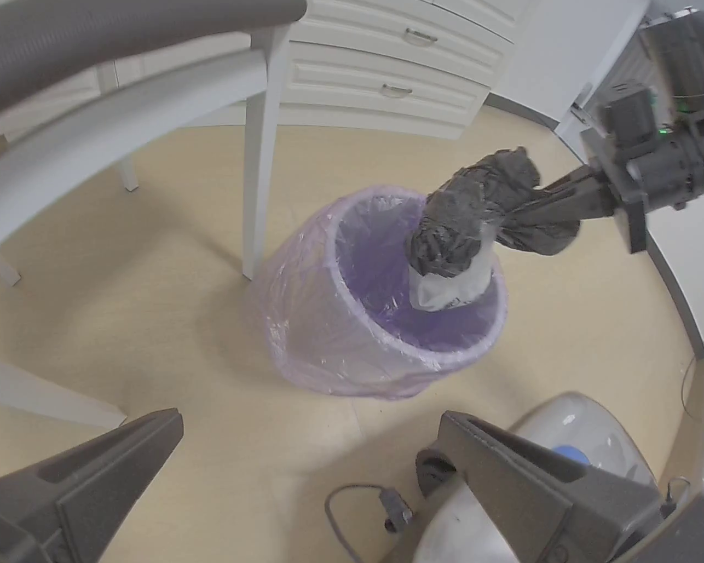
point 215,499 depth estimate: 30.6 cm.
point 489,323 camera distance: 30.8 cm.
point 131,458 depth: 5.4 cm.
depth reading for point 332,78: 70.2 cm.
